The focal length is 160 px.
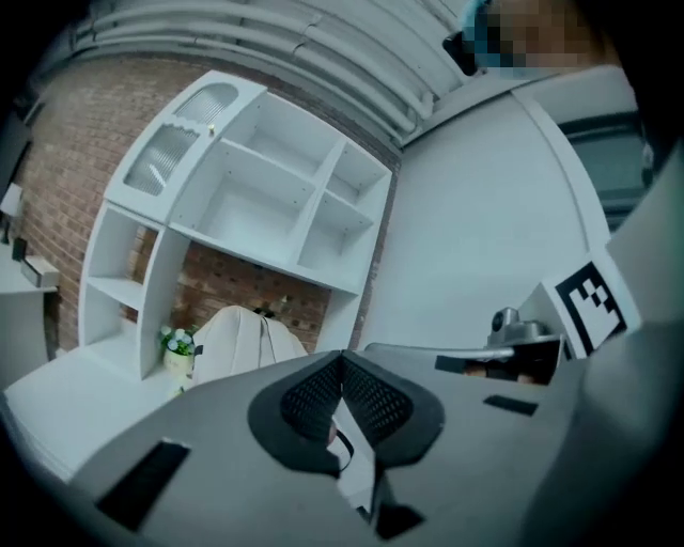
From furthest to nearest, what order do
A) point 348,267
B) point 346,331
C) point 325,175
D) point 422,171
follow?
point 422,171
point 348,267
point 346,331
point 325,175

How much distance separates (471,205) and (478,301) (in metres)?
0.473

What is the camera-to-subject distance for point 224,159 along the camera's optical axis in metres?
0.460

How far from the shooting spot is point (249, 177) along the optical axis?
1.857ft

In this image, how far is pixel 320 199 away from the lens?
1.807ft

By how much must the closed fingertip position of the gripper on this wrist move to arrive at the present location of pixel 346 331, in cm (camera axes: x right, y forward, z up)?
(0.8, 52.0, -18.8)

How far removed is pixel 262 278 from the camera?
2.383 ft

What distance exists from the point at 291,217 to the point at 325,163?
0.292 metres

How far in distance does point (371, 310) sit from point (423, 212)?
701 millimetres

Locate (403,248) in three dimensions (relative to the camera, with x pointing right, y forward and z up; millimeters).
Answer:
(374, 959, 148)

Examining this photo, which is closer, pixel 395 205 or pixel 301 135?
pixel 301 135

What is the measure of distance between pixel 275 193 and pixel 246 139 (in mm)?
327

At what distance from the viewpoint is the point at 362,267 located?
0.652 m

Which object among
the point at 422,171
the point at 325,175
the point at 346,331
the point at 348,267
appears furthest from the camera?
the point at 422,171

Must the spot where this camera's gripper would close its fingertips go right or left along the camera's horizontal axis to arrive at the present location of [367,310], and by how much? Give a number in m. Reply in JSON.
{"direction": "right", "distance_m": 0.151}

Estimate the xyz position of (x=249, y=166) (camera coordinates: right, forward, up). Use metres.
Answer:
(-0.349, 0.490, 0.398)

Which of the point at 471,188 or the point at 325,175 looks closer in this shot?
the point at 325,175

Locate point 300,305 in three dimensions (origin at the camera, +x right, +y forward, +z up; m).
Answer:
(-0.220, 0.820, -0.172)

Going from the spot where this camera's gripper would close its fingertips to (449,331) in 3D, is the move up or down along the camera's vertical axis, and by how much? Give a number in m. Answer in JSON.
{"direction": "down", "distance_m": 0.193}

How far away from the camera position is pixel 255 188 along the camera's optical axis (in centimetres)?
63.6

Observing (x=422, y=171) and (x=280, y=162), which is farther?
(x=422, y=171)

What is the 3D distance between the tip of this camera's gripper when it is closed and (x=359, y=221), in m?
0.669

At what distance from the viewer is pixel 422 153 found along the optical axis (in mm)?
1061

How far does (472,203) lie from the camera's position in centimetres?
63.3

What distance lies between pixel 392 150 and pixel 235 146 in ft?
4.467

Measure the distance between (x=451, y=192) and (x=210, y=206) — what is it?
47.74 inches

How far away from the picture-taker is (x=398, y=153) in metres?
1.268
